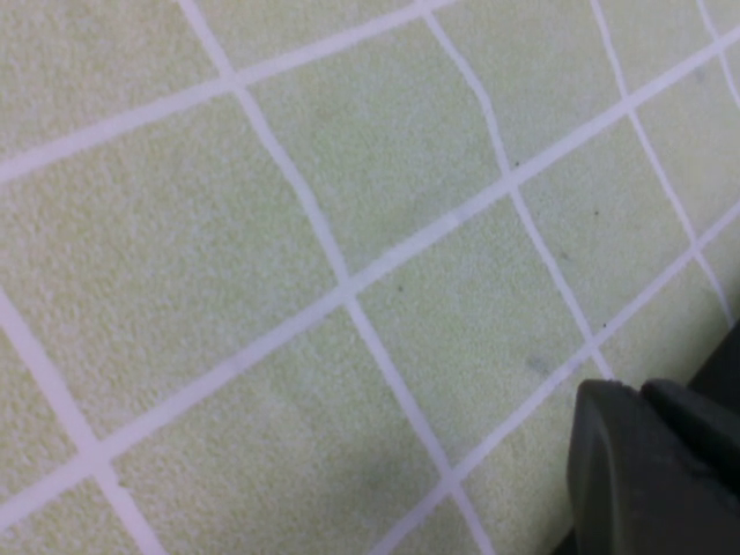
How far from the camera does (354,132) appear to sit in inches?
5.12

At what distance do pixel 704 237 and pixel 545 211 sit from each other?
55 millimetres

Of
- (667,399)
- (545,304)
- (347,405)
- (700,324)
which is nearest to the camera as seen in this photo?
(667,399)

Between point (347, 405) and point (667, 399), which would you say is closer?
point (667, 399)

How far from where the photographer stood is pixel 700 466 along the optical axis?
0.279 ft

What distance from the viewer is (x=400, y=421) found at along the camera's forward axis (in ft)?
0.415

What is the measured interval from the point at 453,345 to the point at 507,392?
0.050 feet

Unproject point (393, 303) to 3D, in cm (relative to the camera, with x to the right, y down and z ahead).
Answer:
(0.5, 0.3, 12.8)

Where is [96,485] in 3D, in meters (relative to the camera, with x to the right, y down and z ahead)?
(-0.039, 0.029, 0.102)

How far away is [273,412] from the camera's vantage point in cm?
11.8

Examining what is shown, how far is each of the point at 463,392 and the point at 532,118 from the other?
0.206 feet

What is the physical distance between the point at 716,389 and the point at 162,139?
0.133m

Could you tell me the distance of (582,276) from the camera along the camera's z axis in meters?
0.153

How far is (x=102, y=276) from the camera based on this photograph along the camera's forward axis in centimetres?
10.8

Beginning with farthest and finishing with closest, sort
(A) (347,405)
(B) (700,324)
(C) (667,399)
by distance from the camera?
1. (B) (700,324)
2. (A) (347,405)
3. (C) (667,399)

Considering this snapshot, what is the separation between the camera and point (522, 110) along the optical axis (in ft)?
0.496

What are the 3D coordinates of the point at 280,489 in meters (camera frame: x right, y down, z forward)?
(-0.014, 0.033, 0.116)

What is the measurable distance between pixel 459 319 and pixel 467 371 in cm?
1.0

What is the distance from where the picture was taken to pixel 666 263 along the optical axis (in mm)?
169

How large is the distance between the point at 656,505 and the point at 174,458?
6.9cm

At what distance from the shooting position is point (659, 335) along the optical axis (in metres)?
0.163

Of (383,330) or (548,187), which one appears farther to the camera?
(548,187)

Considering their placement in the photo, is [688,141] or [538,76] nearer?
[538,76]
